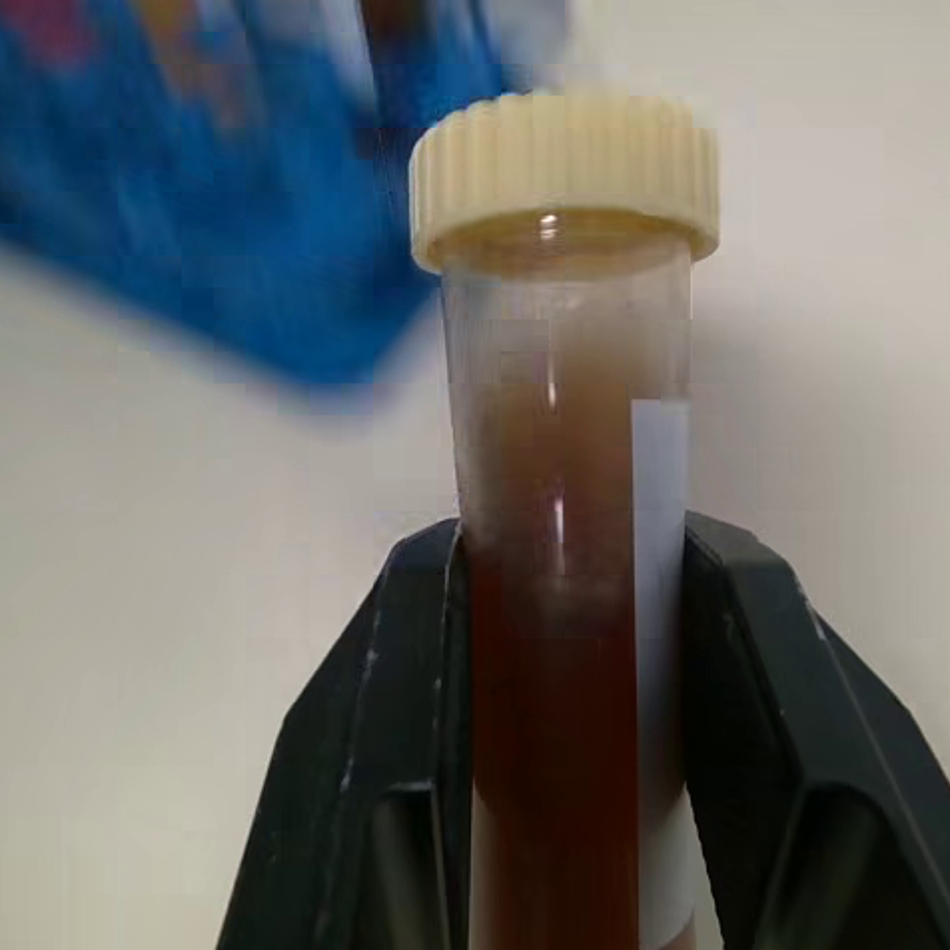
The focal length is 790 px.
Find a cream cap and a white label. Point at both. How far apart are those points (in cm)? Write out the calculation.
Cream cap: pixel (537, 150), depth ≈ 7.5 cm
White label: pixel (667, 829), depth ≈ 8.1 cm
Offset across the image ≈ 6.9 cm
Depth offset = 8.1 − 7.5 = 0.6 cm
Distance = √(offset across the image² + depth offset²) = √(6.9² + 0.6²) = 6.9 cm
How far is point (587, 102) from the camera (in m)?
0.075
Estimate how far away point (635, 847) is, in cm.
8.0
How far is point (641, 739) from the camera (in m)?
0.079
